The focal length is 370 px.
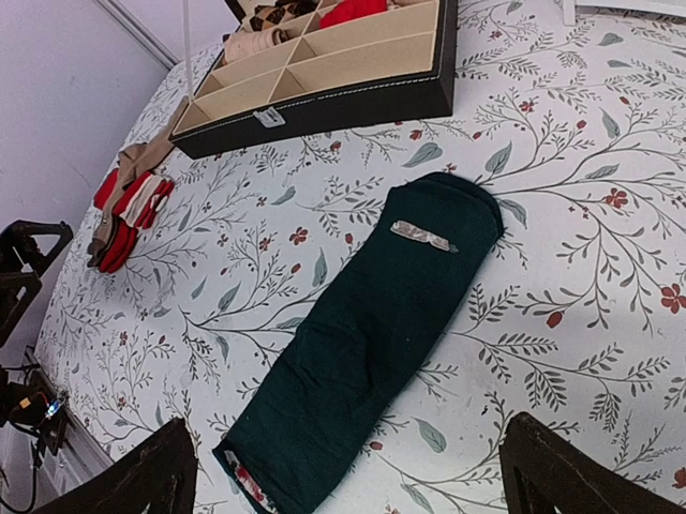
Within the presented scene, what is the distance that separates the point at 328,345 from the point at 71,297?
519 millimetres

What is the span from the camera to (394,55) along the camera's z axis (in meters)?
0.304

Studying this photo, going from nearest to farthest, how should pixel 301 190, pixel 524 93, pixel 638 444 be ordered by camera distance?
pixel 638 444 → pixel 524 93 → pixel 301 190

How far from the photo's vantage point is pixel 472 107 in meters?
0.276

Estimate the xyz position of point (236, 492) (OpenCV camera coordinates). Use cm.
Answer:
(-8.2, 17.8, 22.7)

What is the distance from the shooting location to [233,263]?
0.325 m

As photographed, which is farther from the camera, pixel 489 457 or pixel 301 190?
pixel 301 190

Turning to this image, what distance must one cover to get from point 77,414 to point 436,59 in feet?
1.859

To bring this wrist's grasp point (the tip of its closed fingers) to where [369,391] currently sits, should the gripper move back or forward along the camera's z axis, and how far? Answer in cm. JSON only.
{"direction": "forward", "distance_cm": 11.2}

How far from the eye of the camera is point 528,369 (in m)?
0.182

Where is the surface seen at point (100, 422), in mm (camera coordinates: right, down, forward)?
(-286, 196, 330)

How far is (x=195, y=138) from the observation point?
39.4 centimetres

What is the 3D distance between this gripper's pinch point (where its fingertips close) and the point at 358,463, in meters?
0.133

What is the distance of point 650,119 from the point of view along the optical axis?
197 millimetres

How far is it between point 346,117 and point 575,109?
19.7 cm

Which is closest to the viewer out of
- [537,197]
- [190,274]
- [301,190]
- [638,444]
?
[638,444]

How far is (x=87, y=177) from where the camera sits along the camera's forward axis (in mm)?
624

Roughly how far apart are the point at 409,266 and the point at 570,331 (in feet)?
0.358

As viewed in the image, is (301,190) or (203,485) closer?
(203,485)

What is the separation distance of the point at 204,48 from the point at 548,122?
0.737 metres

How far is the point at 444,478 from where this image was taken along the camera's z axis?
176mm

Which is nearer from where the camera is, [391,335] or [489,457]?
[489,457]

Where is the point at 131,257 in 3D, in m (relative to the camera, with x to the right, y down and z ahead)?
(-0.282, 0.004, 0.427)

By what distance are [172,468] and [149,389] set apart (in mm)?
286

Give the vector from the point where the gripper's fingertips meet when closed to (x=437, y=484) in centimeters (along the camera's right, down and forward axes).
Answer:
(5.2, 7.9, 8.3)

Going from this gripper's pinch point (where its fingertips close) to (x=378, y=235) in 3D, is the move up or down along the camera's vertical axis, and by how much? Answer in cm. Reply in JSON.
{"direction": "up", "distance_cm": 6.6}

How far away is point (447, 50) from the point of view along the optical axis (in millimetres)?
277
